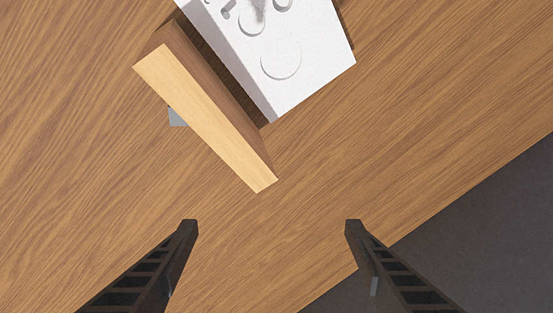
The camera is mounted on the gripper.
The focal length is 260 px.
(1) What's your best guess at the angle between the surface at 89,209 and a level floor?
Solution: 0 deg.
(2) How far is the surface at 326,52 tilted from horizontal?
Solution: 0 deg.
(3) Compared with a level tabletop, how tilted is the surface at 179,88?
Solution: 0 deg.
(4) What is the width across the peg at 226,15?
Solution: 0.007 m.
